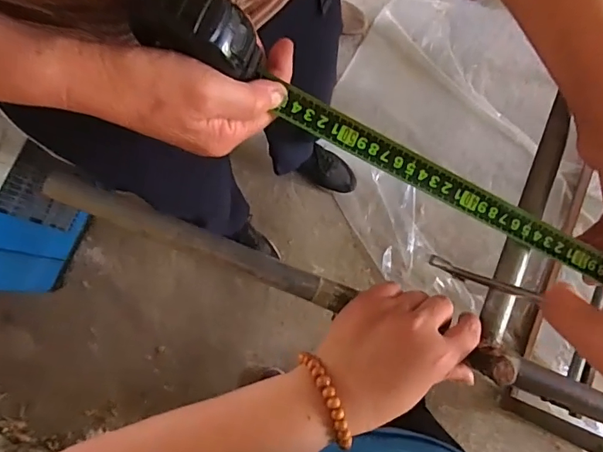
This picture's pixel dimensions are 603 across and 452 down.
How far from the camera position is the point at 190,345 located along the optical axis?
1.229m

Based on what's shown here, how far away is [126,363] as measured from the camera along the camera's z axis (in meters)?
1.208

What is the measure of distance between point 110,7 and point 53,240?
93.8 cm

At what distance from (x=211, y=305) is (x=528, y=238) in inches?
40.04

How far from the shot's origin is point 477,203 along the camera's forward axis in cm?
32.8

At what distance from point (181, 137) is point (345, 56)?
109.9 cm

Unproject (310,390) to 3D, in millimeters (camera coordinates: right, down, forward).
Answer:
(6, 100, 278)

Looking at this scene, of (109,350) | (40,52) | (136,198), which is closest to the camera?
(40,52)

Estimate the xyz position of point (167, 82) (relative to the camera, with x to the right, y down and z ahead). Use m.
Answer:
(-0.072, -0.079, 0.270)

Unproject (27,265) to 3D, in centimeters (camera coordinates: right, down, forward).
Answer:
(-58.7, 8.8, 108.3)

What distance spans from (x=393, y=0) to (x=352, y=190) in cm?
56.5

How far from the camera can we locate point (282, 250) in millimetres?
1232

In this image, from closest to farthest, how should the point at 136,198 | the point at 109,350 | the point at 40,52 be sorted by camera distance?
the point at 40,52
the point at 136,198
the point at 109,350

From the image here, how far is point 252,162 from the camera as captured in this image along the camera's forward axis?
1.275 meters

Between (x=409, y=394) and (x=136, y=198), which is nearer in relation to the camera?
(x=409, y=394)

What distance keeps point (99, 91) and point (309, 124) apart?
0.127 meters

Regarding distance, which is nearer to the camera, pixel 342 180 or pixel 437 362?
pixel 437 362

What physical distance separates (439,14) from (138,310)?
3.767 feet

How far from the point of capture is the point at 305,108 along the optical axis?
0.321 meters

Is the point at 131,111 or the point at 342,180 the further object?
the point at 342,180

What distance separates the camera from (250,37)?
275 millimetres

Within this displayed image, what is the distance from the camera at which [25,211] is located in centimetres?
99.1

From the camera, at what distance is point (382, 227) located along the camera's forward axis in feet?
4.021
